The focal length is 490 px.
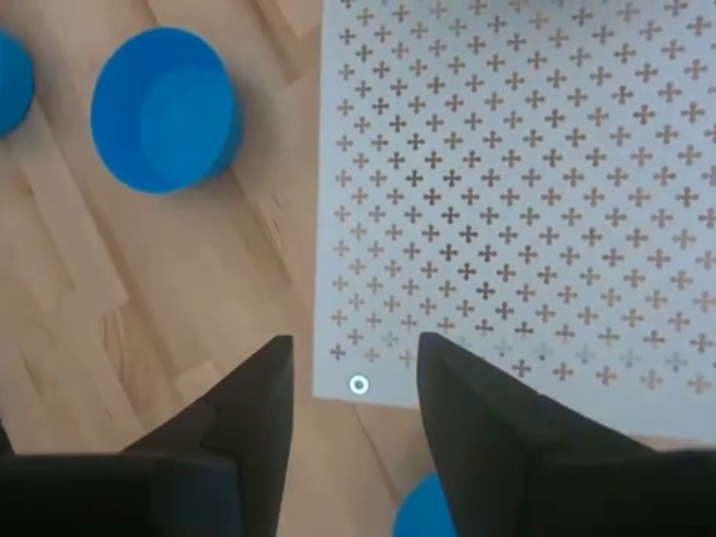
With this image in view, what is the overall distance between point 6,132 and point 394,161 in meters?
0.399

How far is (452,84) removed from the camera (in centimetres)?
21.1

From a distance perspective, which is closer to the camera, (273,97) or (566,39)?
(566,39)

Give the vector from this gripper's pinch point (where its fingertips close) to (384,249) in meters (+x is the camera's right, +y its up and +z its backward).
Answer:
(0.011, 0.028, -0.109)

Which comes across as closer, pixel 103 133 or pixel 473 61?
pixel 473 61

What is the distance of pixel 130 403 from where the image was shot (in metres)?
0.404

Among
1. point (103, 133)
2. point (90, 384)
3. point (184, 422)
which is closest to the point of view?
point (184, 422)

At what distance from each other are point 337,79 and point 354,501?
0.305 m

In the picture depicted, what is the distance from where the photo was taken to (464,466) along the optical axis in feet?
0.267

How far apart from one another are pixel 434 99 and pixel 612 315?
0.379 ft

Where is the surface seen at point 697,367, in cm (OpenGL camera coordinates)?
(13.1, -3.8, -19.8)

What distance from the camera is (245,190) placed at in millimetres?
375

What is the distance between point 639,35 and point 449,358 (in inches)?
6.97

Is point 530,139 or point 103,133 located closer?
point 530,139

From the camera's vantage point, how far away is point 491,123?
20.9 centimetres

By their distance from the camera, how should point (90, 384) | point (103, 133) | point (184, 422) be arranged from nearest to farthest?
point (184, 422)
point (103, 133)
point (90, 384)

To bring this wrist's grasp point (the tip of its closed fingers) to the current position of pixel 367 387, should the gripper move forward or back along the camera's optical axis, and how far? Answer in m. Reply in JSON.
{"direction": "forward", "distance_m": 0.112}

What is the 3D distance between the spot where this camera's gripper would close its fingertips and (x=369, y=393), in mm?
118

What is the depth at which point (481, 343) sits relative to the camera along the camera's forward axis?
0.212 m

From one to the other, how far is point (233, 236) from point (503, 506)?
1.105ft

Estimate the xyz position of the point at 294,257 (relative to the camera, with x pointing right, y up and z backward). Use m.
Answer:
(-0.050, 0.009, -0.369)

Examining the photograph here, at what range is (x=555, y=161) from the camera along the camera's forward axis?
205 mm

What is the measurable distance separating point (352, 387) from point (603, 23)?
18.3cm

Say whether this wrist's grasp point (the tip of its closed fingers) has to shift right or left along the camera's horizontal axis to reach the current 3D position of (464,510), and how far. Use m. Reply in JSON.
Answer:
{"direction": "right", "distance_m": 0.018}

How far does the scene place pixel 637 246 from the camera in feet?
0.657

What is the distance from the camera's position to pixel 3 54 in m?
0.371

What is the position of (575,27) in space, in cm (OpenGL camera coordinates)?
(8.7, 9.7, -20.1)
